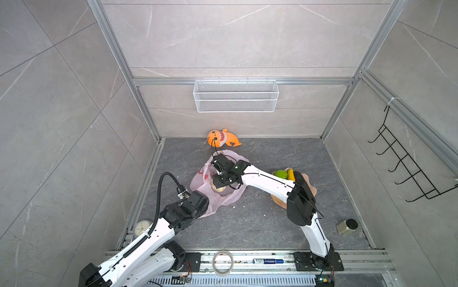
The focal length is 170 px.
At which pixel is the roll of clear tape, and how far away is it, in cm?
(222, 251), 76.1 cm
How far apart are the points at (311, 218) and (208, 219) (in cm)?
50.0
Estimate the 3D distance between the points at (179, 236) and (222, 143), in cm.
58.5
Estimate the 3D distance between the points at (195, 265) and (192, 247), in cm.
7.8
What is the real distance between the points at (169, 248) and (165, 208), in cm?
19.9
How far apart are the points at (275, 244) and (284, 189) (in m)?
0.406
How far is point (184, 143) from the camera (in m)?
1.209
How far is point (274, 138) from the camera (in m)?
1.230
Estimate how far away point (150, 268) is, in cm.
54.7
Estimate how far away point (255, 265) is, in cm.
74.3
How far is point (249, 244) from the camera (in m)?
0.800
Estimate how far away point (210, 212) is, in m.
0.772
